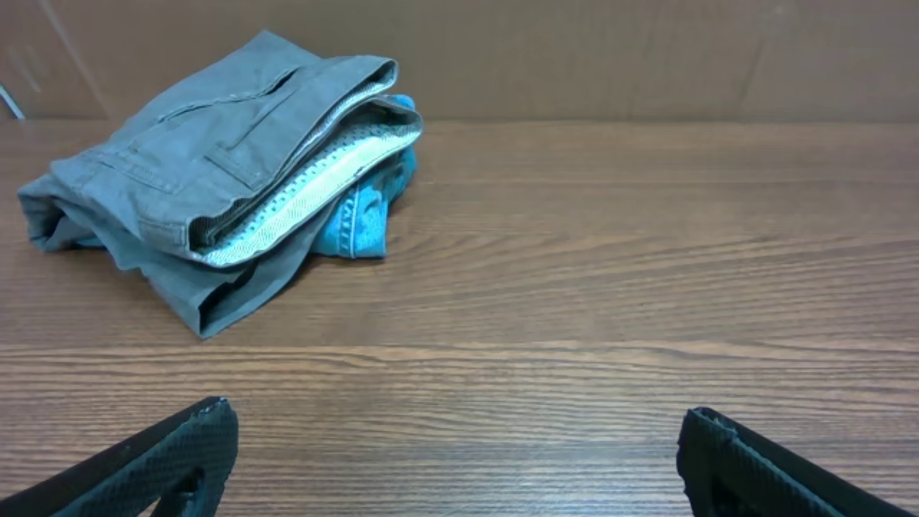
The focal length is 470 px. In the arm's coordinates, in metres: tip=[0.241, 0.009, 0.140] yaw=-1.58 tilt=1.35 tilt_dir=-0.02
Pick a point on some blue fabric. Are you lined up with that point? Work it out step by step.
Blue fabric: pixel (352, 236)
Where the gripper would land if lowered straight down: below the image
Error right in the image ~ -0.081 m
Error up in the image ~ 0.241 m
Image right, in the arm's axes = (cos(yaw), sin(yaw)) = (cos(-1.58), sin(-1.58)) = (-0.009, -1.000)
Image up, in the arm's axes = (-sin(yaw), cos(yaw)) = (1.000, -0.009)
Move = error right * image right + error up * image up = -0.081 * (-0.009, -1.000) + 0.241 * (1.000, -0.009) = (0.242, 0.079) m
Target = tip + move = (0.241, 0.009) + (0.242, 0.079) = (0.483, 0.088) m
Length of the move = sqrt(0.242**2 + 0.079**2) = 0.255 m
Lined up (within 0.02 m)? 0.255 >= 0.02, so no
